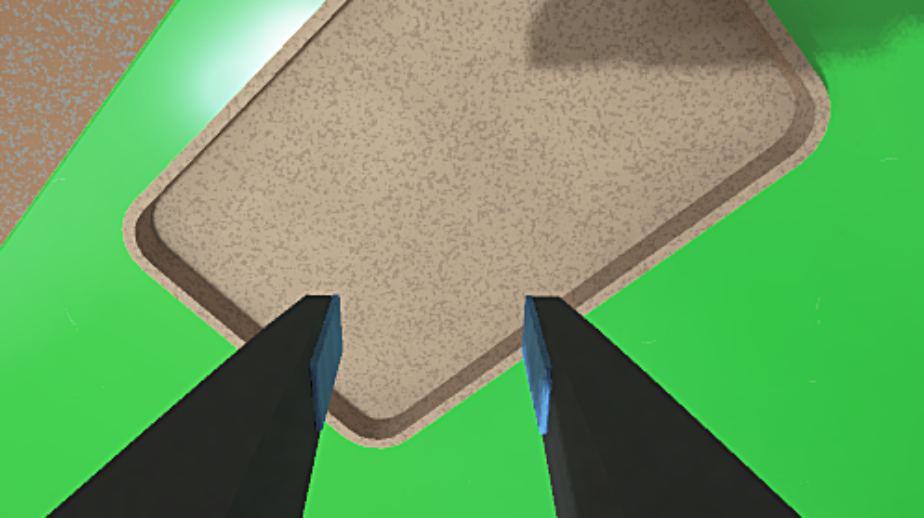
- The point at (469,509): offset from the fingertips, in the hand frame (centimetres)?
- 2 centimetres to the right; 26 centimetres down; 19 centimetres forward.
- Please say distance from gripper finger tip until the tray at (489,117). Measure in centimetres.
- 19 centimetres.
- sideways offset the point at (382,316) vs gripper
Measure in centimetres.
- 3 centimetres to the left.
